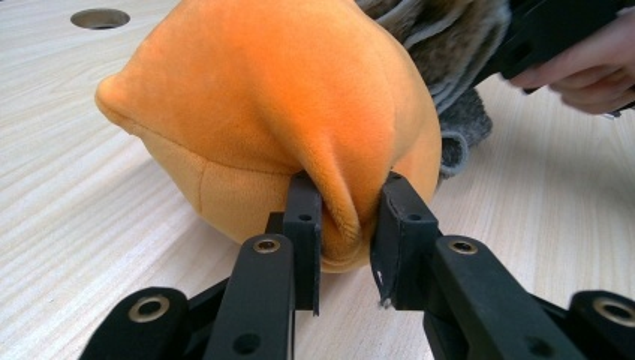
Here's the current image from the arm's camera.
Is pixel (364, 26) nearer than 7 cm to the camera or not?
No.
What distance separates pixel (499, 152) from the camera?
25.7 cm.
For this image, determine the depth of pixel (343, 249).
9.5 cm.
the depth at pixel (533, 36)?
15.5 cm.
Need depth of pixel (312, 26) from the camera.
8.4 cm.
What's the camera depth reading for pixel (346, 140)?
8.8 cm.
